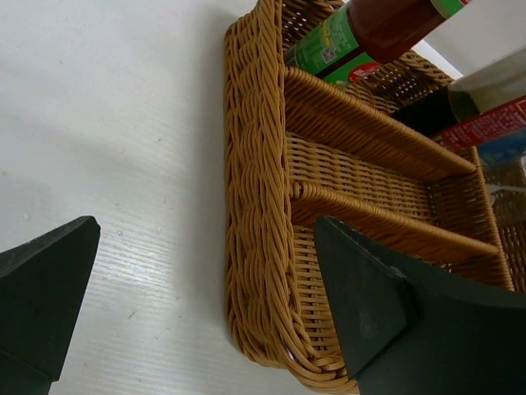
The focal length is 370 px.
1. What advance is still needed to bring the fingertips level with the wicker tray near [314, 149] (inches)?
5.6 inches.
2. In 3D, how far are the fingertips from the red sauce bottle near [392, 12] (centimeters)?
18.9 centimeters.
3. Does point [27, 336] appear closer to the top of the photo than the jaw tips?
No.
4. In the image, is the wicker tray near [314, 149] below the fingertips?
No.
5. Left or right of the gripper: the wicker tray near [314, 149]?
Right.
